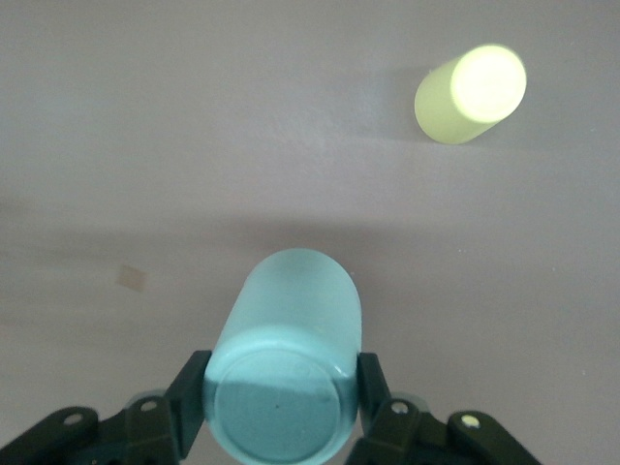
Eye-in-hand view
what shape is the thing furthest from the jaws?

It's roughly cylindrical.

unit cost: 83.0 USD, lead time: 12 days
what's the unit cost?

83.0 USD

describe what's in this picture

A black gripper holds a light blue cup above a plain grey surface, with a pale yellow-green cup further away.

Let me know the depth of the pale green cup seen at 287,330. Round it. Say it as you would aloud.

thirteen centimetres

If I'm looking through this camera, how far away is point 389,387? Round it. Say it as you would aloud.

forty centimetres

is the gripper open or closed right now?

It's closed around an object, with a jaw on each side.

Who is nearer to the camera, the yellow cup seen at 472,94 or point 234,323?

point 234,323

